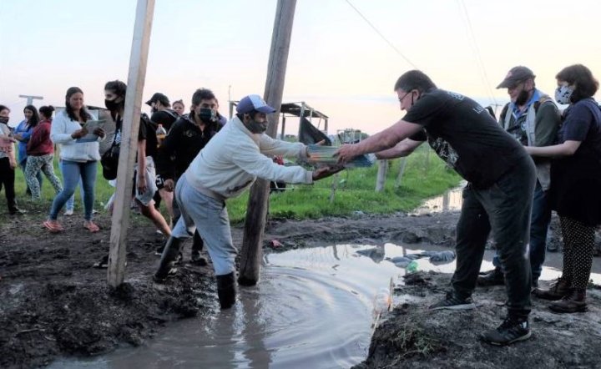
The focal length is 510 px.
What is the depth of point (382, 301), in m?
5.16
